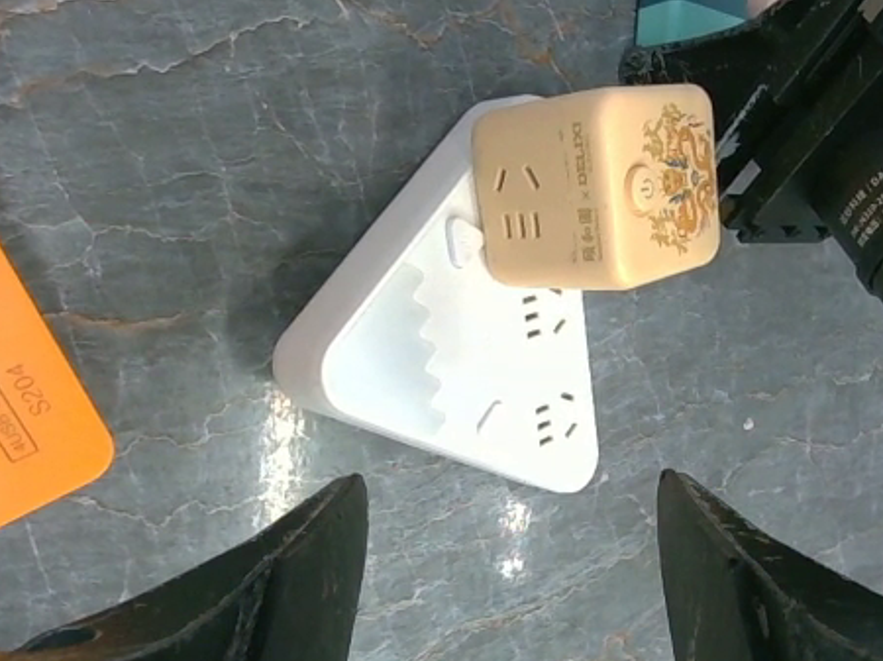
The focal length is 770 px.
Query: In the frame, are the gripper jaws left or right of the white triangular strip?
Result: right
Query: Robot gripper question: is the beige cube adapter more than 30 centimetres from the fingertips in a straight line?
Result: no
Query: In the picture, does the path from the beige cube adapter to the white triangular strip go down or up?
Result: down
